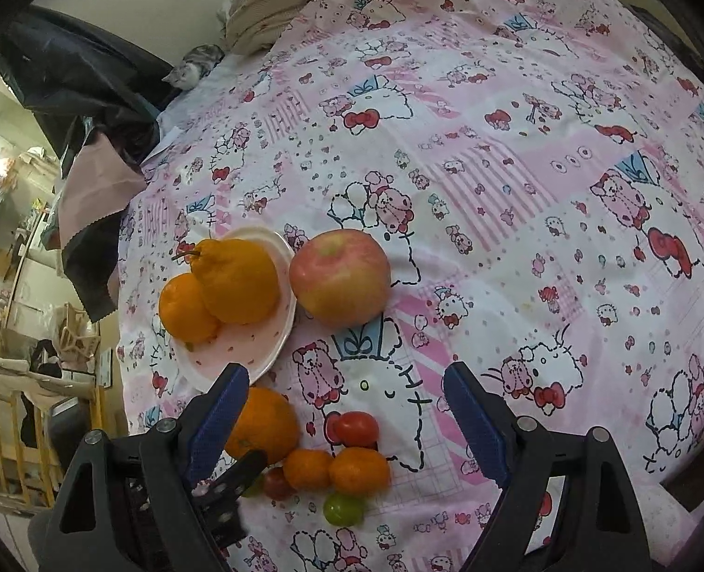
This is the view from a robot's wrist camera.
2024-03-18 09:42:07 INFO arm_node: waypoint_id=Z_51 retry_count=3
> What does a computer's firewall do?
Filters network traffic
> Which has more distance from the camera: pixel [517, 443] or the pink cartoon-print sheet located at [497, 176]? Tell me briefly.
Farther: the pink cartoon-print sheet located at [497, 176]
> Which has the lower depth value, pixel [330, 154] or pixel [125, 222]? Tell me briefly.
Pixel [330, 154] is nearer the lens.
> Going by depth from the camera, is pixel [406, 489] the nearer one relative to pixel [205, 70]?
yes
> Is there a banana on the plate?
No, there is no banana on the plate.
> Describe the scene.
Several fruits sit on a pink and white cloth printed with cartoon characters, some of them on a light plate. A large red and yellow apple is beside the plate, with smaller orange, red and green fruits nearby. Dark gripper fingers reach in from the bottom, and a cluttered room shows at the left.
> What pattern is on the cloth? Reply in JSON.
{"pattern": "cartoon characters with bows, hearts and stripes"}
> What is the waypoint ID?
Z_51
